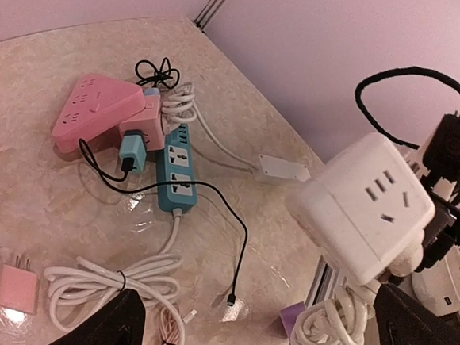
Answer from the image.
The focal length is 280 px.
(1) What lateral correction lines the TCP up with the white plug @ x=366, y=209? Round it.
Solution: 5 cm to the right
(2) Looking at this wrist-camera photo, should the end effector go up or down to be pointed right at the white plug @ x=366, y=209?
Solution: up
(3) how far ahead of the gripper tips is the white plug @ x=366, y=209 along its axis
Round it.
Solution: 4 cm
